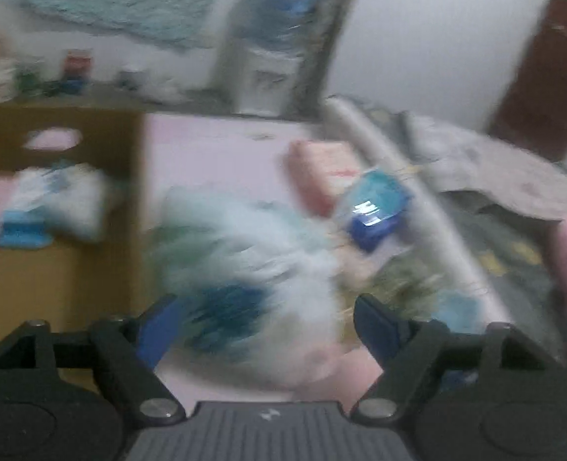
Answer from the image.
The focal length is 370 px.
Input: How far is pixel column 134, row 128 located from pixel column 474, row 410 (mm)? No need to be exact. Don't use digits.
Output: Five hundred two millimetres.
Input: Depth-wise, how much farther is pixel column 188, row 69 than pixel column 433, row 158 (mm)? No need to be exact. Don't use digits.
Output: One thousand seventy-one millimetres.
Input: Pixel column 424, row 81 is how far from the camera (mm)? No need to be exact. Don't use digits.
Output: Two thousand two hundred eleven millimetres.
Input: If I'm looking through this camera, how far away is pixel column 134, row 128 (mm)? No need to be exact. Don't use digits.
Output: Four hundred sixty-four millimetres.
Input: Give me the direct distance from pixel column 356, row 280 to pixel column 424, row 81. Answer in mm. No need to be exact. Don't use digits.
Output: Two thousand two hundred eight millimetres.
